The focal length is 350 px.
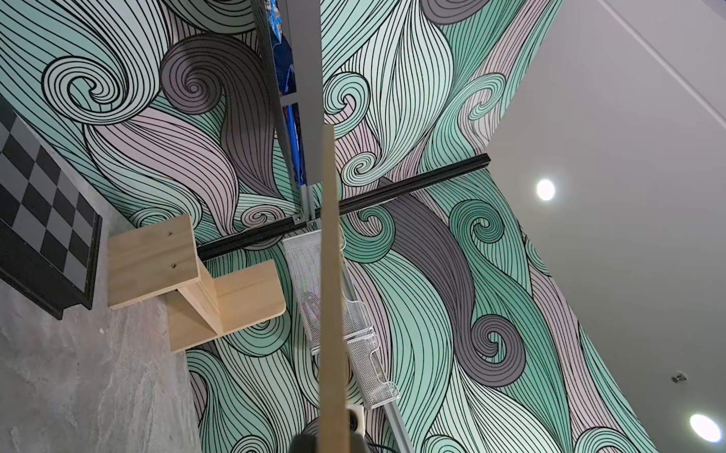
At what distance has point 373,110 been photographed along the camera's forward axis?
2.483ft

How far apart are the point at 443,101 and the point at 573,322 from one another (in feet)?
2.004

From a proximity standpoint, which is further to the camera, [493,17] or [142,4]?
[493,17]

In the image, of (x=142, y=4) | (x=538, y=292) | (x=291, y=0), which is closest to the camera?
(x=291, y=0)

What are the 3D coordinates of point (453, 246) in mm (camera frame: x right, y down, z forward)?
(242, 55, 983)

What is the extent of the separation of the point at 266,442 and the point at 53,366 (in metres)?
0.506

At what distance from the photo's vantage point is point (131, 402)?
0.458m

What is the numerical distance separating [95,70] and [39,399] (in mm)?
402

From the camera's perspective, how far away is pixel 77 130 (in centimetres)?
51.0

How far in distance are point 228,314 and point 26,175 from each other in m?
0.430

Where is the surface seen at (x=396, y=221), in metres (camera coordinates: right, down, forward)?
(0.087, -0.008, 0.997)

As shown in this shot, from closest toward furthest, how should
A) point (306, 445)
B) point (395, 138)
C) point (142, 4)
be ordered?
point (306, 445)
point (142, 4)
point (395, 138)

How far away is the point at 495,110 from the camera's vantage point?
942mm

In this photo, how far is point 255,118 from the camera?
64.5cm

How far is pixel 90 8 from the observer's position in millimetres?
411

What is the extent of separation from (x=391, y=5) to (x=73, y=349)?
643 mm

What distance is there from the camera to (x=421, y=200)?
1.036 meters

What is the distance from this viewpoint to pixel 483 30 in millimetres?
708

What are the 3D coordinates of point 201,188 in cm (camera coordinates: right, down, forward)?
(-35.2, -7.6, 72.4)

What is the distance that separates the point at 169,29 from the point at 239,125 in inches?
7.63

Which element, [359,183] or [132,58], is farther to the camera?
[359,183]

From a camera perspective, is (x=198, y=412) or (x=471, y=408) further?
(x=471, y=408)

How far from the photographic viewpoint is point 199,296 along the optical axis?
0.590 meters
